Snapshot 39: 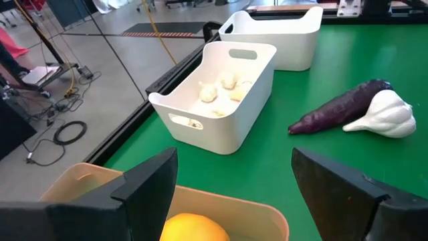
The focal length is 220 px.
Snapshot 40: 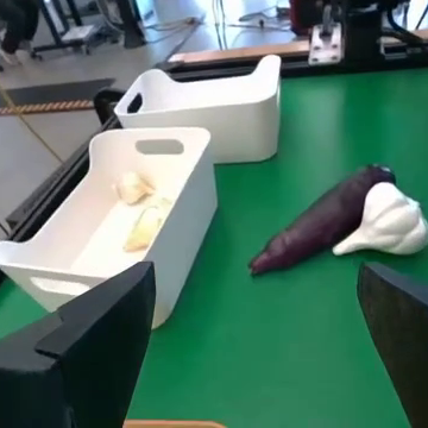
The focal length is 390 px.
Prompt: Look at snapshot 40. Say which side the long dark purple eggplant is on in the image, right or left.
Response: right

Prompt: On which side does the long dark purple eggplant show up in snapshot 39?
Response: right

